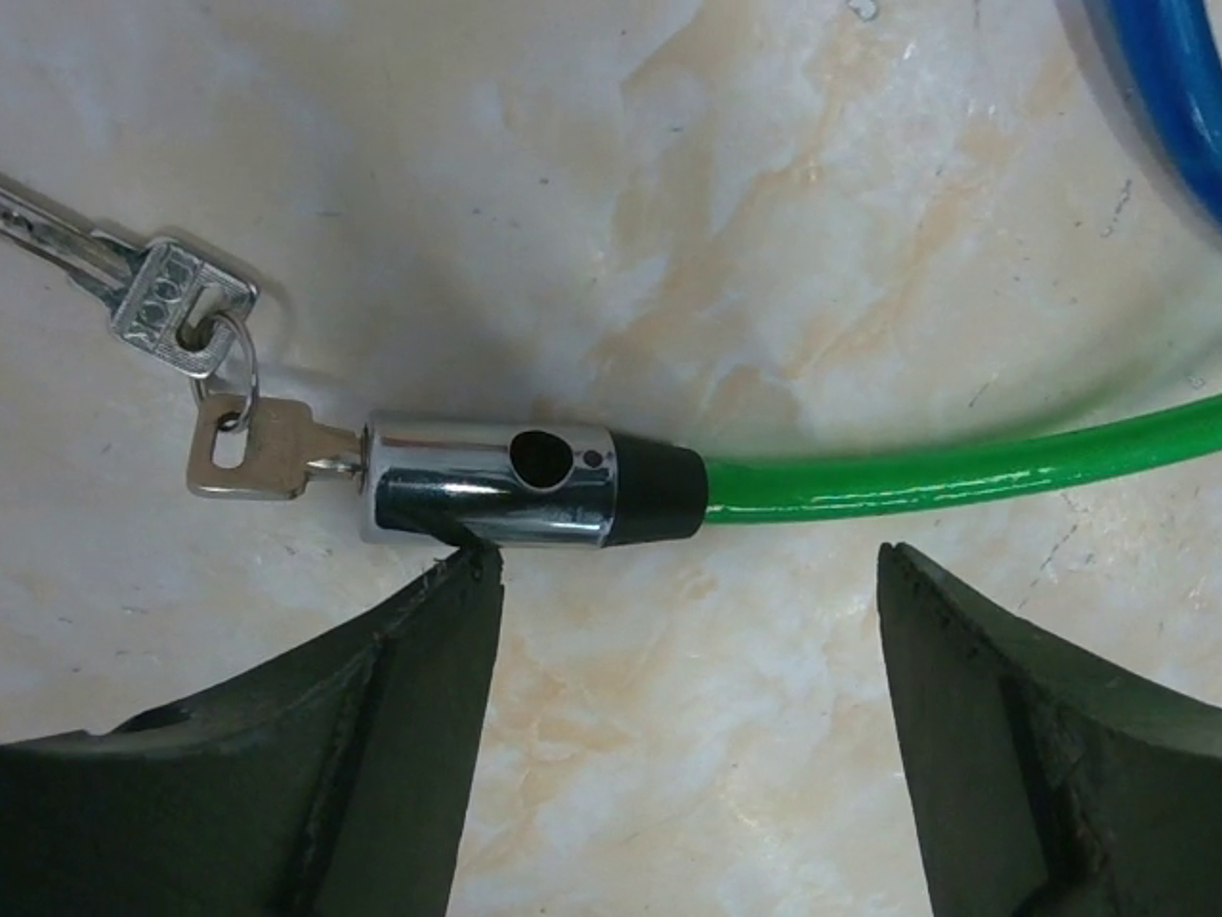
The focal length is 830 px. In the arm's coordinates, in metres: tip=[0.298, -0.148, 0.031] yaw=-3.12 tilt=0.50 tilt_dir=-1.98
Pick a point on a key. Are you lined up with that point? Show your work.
Key: at (249, 455)
Spot straight below the gripper: (685, 556)
Offset right in the image ≈ -0.069 m
Offset up in the image ≈ 0.028 m
Image right, in the arm's axes = (cos(yaw), sin(yaw)) = (cos(-3.12), sin(-3.12)) = (-1.000, -0.022)
Image up, in the arm's axes = (-sin(yaw), cos(yaw)) = (0.022, -1.000)
Move = offset right · image right + offset up · image up = -0.069 · (-1.000, -0.022) + 0.028 · (0.022, -1.000) = (0.070, -0.026) m
Target = tip + move = (0.298, -0.148) + (0.070, -0.026) = (0.368, -0.174) m
Distance to move = √(0.070² + (-0.026)²) = 0.075 m
Lined up (within 0.02 m)? 0.075 ≥ 0.02, so no
